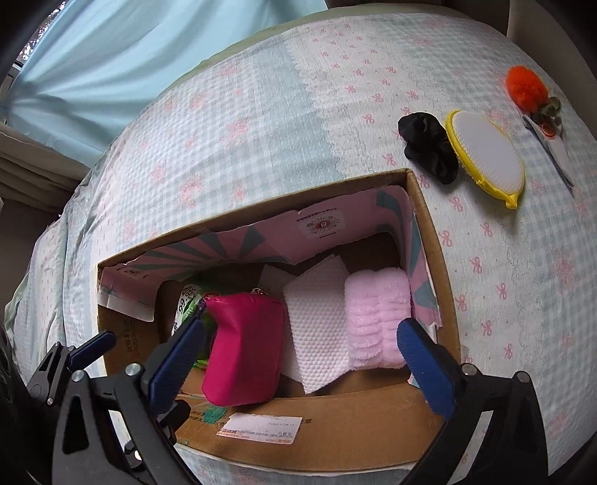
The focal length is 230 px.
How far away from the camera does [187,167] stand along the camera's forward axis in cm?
30.6

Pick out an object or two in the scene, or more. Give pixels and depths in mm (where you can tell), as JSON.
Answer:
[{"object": "magenta pouch", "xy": [243, 351], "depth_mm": 162}, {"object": "checked bedspread", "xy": [261, 123], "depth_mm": 272}, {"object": "light blue curtain", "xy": [112, 56]}, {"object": "pink fluffy band", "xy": [377, 313]}, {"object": "orange pompom", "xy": [526, 88]}, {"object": "white textured cloth", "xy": [317, 317], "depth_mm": 194}]

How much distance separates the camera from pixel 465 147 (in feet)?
0.49

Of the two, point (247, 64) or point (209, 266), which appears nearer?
point (209, 266)

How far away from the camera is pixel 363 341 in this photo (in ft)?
0.50

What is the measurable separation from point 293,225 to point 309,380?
13.8 centimetres

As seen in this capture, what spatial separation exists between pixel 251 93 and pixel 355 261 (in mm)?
307

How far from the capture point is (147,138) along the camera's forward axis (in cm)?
38.8

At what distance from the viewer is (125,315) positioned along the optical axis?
0.21 meters

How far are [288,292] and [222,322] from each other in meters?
0.07

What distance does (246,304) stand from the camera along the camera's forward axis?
17.4cm

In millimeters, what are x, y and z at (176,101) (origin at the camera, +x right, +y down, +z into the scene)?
(-273, -344, 371)

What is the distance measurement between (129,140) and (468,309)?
2.464 feet

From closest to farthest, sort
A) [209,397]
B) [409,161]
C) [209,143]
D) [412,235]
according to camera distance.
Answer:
1. [412,235]
2. [209,397]
3. [409,161]
4. [209,143]

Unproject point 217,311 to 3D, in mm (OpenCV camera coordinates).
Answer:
(-64, 43, 168)

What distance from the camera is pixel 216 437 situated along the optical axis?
131 mm

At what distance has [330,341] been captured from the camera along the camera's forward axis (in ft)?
0.62

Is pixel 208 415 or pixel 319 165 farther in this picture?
pixel 319 165
